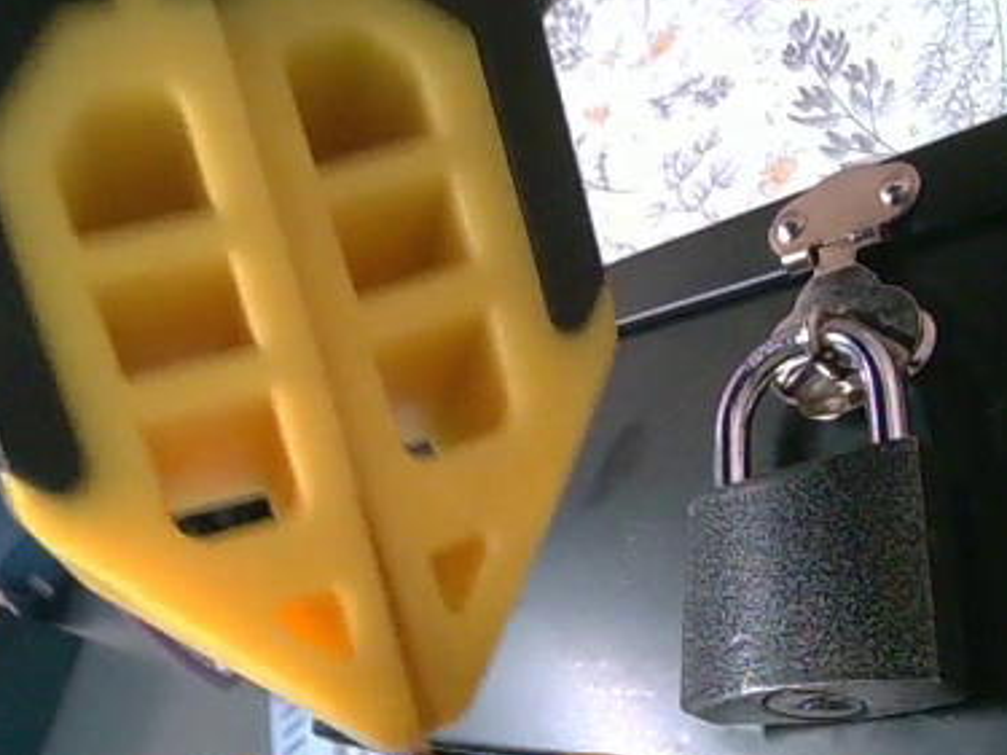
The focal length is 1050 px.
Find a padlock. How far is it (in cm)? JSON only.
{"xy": [820, 597], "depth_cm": 11.5}
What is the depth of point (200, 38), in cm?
7.7
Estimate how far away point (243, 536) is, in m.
0.08
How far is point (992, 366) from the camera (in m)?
0.12
